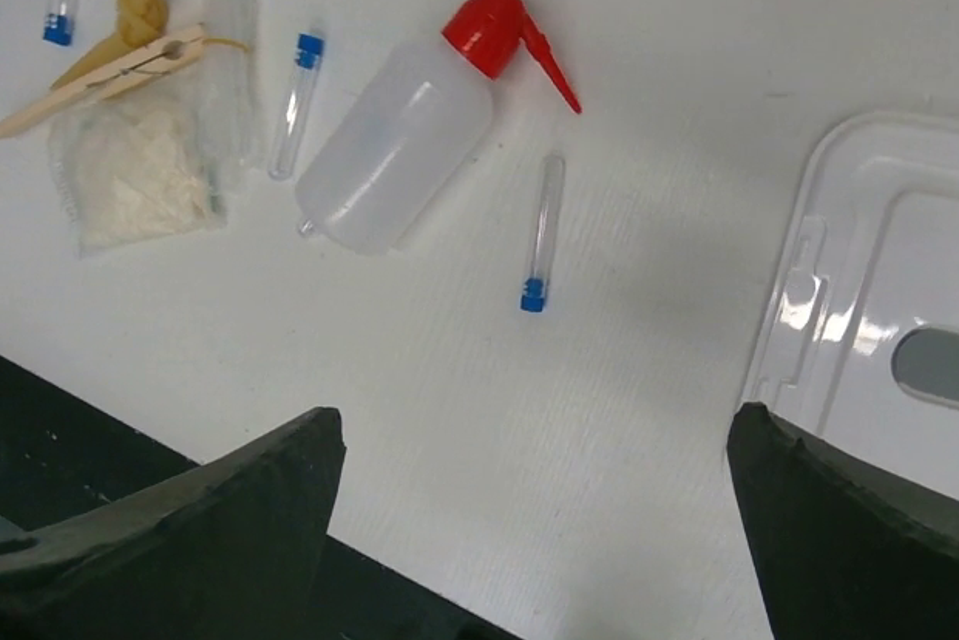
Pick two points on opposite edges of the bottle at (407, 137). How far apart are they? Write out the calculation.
Real size ≈ 15.1 cm
Opposite edges: (302, 212), (545, 39)
Size in pixels = √((545 - 302)² + (212 - 39)²) = 298 px
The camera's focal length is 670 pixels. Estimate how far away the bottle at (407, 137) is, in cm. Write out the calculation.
Distance from the camera = focal length · real size / size in pixels = 670 · 15.1 / 298 = 33.9 cm
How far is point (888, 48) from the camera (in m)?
0.312
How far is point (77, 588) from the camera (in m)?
0.065
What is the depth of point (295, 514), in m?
0.121
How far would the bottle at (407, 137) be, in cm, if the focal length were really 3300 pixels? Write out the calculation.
Distance from the camera = focal length · real size / size in pixels = 3300 · 15.1 / 298 = 167.2 cm
